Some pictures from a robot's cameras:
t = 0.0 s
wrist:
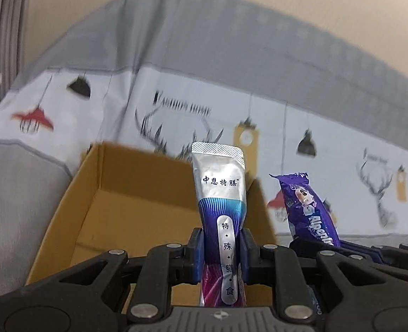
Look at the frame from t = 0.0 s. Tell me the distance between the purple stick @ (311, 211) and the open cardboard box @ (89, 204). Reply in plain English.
That's roughly 358 mm.
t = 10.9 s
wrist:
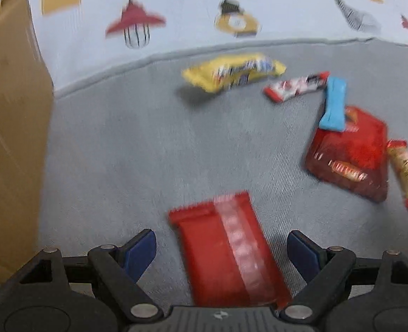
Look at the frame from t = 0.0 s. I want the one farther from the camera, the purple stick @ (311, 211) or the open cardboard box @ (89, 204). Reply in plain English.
The open cardboard box, by depth.
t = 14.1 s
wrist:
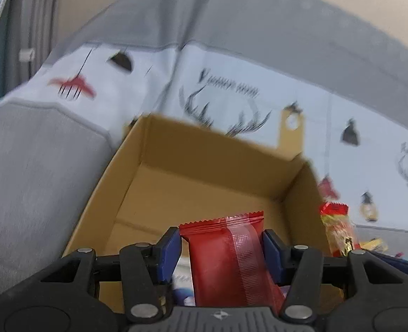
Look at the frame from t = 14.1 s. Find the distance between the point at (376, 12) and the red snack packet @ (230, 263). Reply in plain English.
Just about 907 mm.
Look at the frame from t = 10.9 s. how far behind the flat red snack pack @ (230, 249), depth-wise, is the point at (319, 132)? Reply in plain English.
About 60 mm further away.
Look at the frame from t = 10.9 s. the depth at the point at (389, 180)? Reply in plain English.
I'd say 185 mm.
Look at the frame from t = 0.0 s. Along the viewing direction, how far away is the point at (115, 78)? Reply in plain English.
About 540 mm.
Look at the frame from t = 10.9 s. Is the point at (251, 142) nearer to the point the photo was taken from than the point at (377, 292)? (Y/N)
N
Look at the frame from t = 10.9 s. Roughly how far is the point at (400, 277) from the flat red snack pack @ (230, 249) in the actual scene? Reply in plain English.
I get 100 mm.
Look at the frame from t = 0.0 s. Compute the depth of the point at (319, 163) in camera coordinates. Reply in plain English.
620 mm from the camera.
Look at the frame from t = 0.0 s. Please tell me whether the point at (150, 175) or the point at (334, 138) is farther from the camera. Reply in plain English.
Looks like the point at (334, 138).
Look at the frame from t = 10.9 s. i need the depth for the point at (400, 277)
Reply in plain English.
Approximately 68 mm.
